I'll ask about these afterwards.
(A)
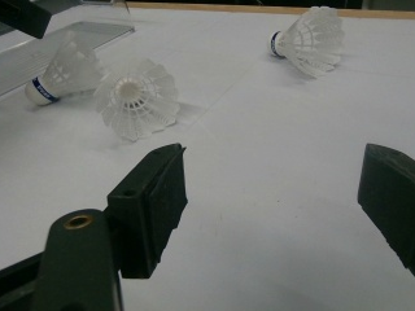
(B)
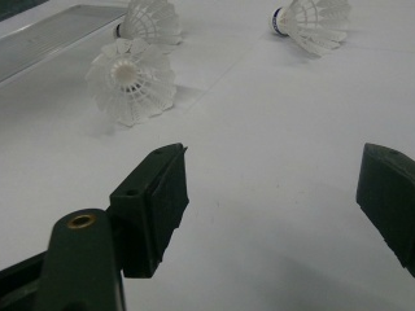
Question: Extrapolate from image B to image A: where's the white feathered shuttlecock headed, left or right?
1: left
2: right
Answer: 2

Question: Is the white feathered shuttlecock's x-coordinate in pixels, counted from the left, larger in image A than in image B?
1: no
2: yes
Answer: 2

